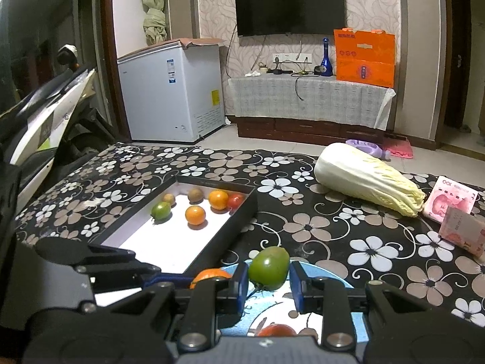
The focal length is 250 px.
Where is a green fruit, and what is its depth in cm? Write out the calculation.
Location: (269, 266)
Endpoints: (264, 289), (272, 246)
Span in pixels = √((272 − 264)² + (289 − 246)²) = 44 px
True span ≈ 2.6 cm
Distance from the camera = focal length × true span / span in pixels = 250 × 2.6 / 44 = 14.8 cm
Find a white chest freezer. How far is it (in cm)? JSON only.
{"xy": [171, 84], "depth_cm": 170.2}
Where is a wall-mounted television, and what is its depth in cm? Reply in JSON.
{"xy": [258, 17], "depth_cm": 169.6}
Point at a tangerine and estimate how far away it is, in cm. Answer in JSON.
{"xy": [195, 214], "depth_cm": 36.9}
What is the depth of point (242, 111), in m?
1.897
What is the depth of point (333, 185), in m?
0.433
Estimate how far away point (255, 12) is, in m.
1.674
